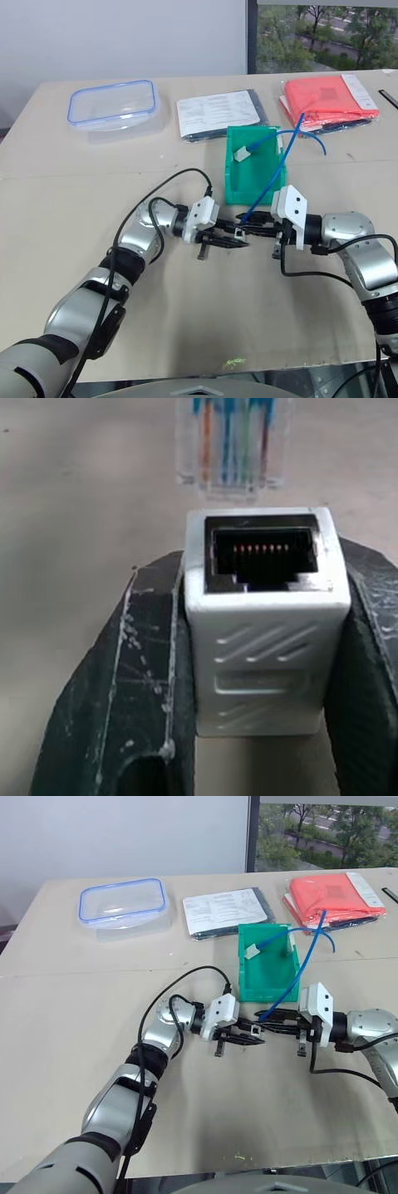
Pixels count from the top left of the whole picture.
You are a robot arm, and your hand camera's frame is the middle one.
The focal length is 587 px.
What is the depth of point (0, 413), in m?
0.15
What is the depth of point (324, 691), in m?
0.08
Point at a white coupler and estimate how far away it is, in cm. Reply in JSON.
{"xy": [261, 635], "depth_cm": 7.6}
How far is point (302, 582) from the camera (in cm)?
7.6
